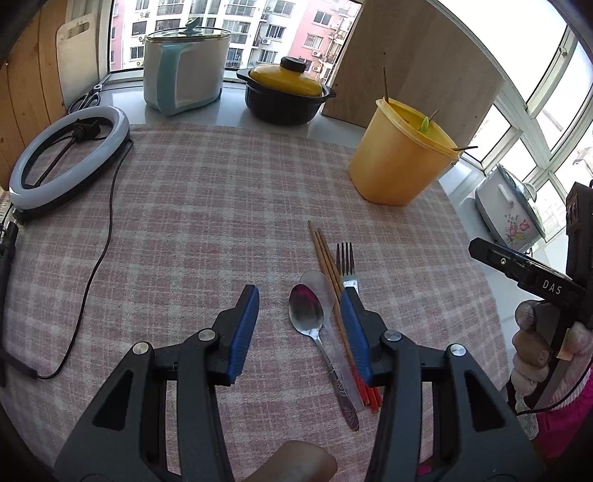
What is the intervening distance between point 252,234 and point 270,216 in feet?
0.115

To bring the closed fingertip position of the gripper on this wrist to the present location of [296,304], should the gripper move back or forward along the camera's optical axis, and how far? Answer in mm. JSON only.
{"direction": "forward", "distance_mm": 84}

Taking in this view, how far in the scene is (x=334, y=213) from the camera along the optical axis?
12.17 inches

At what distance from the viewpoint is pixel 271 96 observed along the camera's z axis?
1.104 feet

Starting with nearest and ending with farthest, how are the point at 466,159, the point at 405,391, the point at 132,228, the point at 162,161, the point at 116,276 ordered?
the point at 405,391 < the point at 116,276 < the point at 132,228 < the point at 162,161 < the point at 466,159

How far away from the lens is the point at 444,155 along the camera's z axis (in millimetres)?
255

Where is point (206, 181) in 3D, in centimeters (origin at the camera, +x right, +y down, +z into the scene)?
(-11.7, -6.7, 27.1)

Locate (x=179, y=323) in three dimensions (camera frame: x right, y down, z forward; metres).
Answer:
(-0.106, 0.080, 0.174)

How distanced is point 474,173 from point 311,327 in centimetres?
99.3

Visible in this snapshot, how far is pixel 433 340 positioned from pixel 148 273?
0.347 metres

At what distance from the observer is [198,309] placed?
188 mm

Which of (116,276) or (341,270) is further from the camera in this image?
(341,270)

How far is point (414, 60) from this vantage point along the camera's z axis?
381mm

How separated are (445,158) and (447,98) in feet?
1.356

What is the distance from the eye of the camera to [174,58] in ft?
0.746

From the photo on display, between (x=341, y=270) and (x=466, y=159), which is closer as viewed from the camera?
(x=341, y=270)

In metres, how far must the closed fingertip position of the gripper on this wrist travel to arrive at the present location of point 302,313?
0.094

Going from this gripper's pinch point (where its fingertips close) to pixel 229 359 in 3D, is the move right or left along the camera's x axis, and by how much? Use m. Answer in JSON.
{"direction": "left", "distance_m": 0.023}

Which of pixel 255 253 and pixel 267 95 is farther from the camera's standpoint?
pixel 267 95

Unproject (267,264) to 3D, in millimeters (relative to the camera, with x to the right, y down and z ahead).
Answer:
(-32, 31, 237)

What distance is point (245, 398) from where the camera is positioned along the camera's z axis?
0.512ft

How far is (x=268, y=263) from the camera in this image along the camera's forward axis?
238mm

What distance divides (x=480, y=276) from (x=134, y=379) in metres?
0.521

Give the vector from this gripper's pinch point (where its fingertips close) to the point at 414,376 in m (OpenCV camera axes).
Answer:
(0.036, 0.009, -0.077)

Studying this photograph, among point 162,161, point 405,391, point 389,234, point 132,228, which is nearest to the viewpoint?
point 405,391

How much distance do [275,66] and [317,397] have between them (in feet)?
1.629

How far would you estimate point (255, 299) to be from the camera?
106mm
